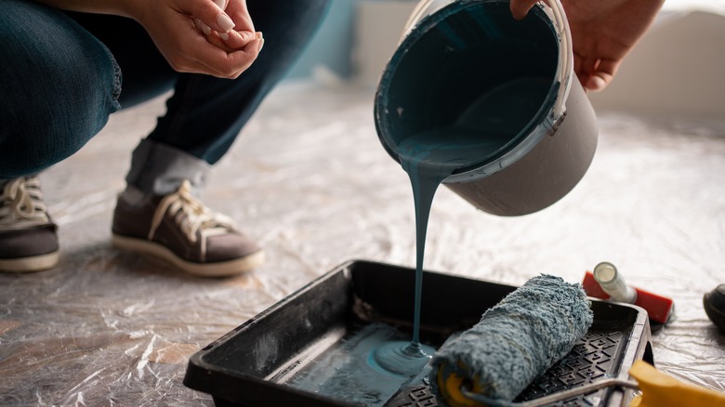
Comparing the gray sneaker located at [185, 235] with the gray roller nap, the object at greater depth is the gray sneaker.
Straight-line distance, the gray sneaker located at [185, 235] to the pouring paint stream located at [425, 186]: 0.47 m.
Relative to the camera, the rolled-up jean cuff sits at a depth of 1.69 m.
Looking at the pouring paint stream and the white shoe sole located at [188, 265], the camera sits closer to the pouring paint stream.
